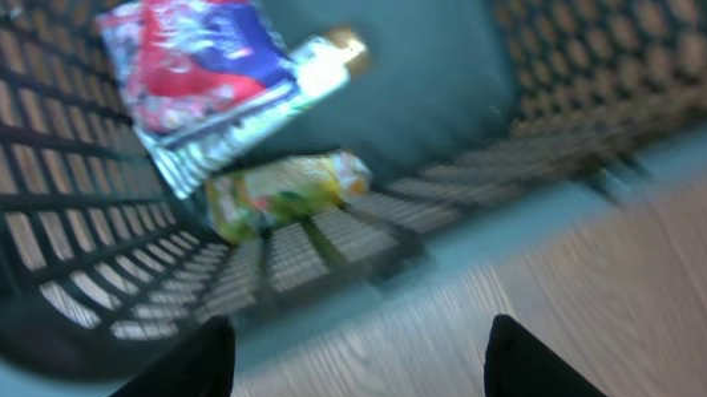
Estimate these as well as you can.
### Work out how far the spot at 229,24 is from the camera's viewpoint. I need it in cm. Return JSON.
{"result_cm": 33}

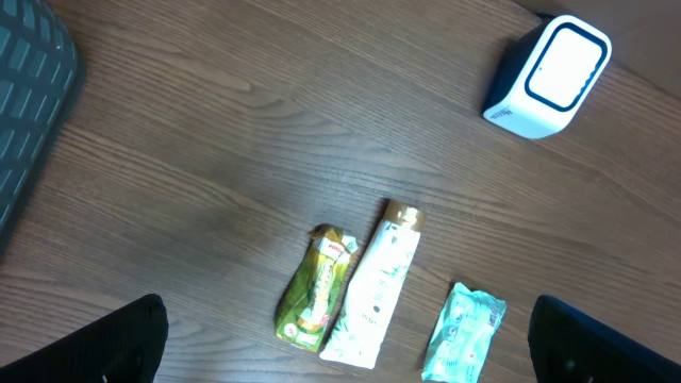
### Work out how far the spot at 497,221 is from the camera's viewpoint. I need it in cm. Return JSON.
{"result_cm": 47}

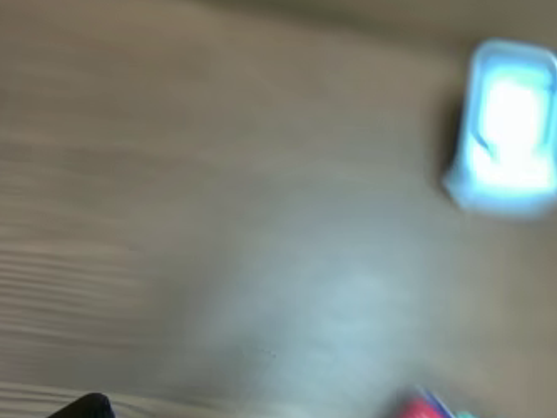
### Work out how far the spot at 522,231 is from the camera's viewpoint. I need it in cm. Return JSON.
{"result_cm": 53}

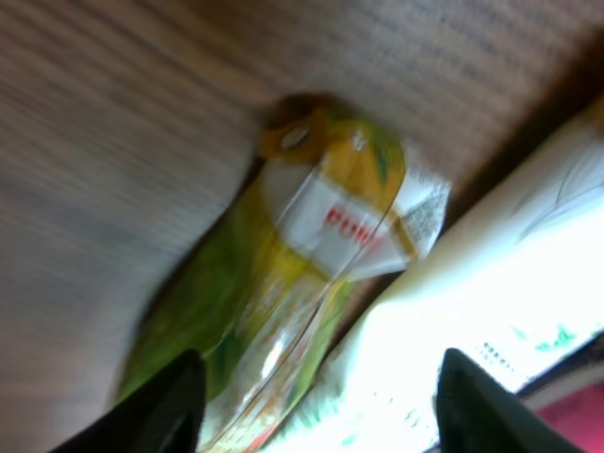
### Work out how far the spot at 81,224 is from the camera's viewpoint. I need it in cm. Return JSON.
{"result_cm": 14}

